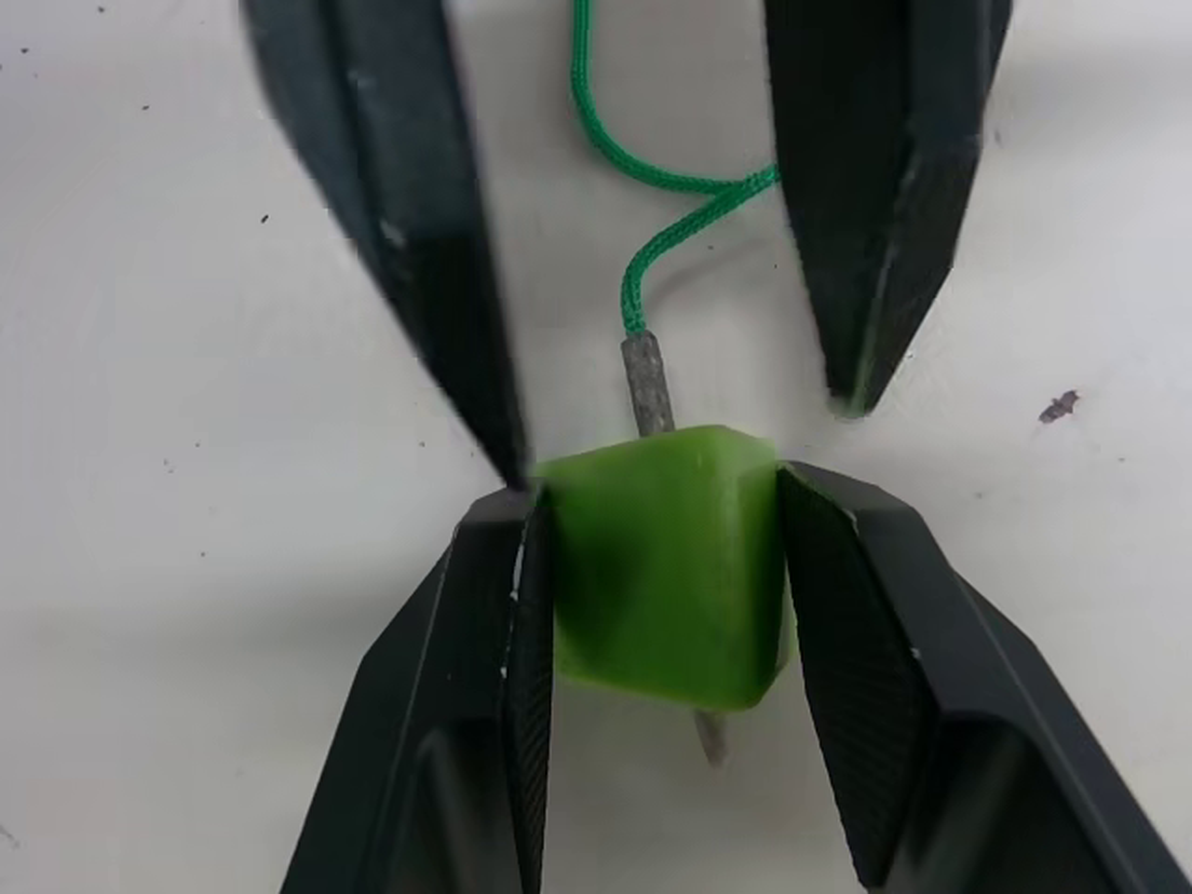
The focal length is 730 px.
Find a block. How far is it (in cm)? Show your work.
Location: (667, 563)
Edge pixels: (658, 435), (681, 702)
Apparent size = sqrt((681 - 658)**2 + (702 - 435)**2) = 268 px
Actual size ~ 3.0 cm
Distance = focal length * actual size / apparent size = 730 * 3.0 / 268 = 8.2 cm
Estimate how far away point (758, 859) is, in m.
0.076
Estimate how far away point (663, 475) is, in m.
0.082
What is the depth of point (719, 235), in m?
0.107
